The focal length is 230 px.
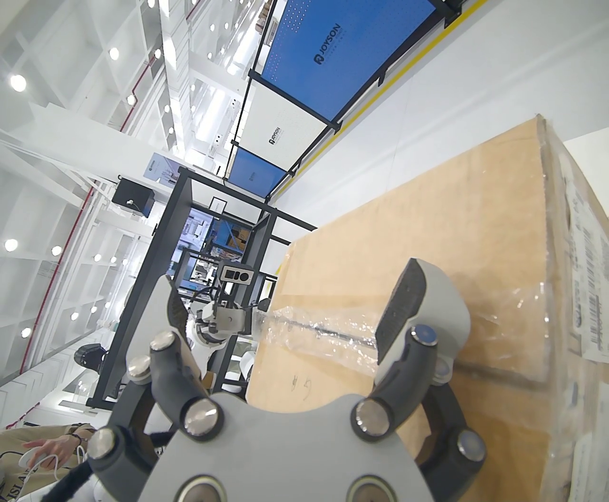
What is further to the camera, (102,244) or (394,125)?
(102,244)

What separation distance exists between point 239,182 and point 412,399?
12.413 ft

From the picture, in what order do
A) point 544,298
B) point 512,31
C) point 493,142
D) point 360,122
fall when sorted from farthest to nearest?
point 360,122, point 512,31, point 493,142, point 544,298

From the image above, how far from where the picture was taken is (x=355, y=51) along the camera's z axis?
1.632 meters

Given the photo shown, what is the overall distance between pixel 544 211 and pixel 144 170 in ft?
13.276

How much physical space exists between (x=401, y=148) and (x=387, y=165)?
0.128 meters

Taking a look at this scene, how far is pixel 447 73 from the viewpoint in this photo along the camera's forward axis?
1.286 m

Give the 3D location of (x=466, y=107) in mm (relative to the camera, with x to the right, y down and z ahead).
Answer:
(845, -726, 1095)

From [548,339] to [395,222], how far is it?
105mm

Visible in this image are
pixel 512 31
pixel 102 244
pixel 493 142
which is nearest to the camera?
pixel 493 142

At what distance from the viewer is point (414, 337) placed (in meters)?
0.071

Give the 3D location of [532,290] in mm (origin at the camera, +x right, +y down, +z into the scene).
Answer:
(91, 15, 84)

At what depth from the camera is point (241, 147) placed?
9.312ft

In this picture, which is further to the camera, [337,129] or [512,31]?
[337,129]

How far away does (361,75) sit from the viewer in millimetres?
1791

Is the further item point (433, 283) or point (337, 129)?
point (337, 129)

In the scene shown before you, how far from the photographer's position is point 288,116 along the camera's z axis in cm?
228.5

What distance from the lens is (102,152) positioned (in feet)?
9.841

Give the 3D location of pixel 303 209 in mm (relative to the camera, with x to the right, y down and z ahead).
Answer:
(44, -446, 2544)

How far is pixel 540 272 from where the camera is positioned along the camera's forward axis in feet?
0.275

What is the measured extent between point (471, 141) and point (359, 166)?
2.837 ft

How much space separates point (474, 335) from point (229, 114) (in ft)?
19.600

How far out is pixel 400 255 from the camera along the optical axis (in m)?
0.150
